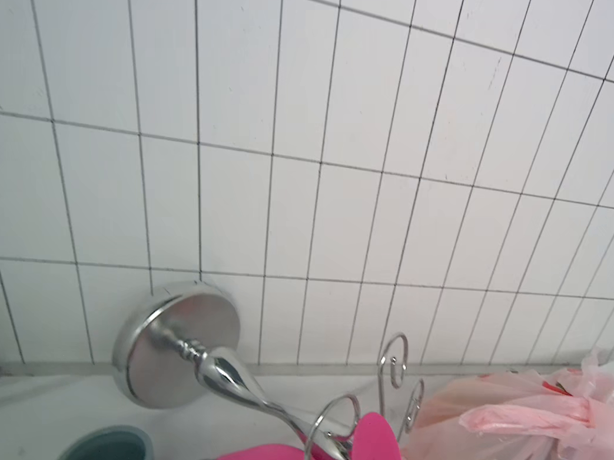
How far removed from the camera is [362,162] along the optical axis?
19.82 inches

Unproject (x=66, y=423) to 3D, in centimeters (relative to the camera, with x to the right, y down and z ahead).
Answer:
(-25.6, 20.2, 50.2)

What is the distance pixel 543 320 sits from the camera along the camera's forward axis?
615mm

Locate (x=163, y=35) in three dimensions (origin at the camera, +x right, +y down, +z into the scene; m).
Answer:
(-0.133, -0.179, 0.445)

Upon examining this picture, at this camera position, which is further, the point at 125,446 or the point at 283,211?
the point at 283,211

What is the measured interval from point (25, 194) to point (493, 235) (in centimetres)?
57.9

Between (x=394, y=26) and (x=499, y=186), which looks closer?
(x=394, y=26)

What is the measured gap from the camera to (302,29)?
1.436 ft

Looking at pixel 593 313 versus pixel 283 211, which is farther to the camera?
pixel 593 313

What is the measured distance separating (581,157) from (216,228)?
19.71 inches

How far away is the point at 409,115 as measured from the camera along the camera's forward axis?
1.557ft

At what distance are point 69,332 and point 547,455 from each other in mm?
599

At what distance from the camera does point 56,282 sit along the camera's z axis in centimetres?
57.1

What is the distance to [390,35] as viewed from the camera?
1.431ft

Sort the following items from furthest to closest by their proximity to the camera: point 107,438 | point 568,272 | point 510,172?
point 568,272 > point 510,172 > point 107,438

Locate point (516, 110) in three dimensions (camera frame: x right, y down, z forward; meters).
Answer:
(0.268, -0.144, 0.466)

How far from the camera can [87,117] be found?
0.48 meters

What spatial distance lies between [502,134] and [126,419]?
56.3 cm

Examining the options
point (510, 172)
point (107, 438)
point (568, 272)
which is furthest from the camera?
point (568, 272)

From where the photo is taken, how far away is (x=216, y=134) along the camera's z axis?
0.49m

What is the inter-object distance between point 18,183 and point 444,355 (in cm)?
61.0

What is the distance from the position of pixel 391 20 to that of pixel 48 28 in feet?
1.07

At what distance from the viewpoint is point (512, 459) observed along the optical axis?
0.34 m
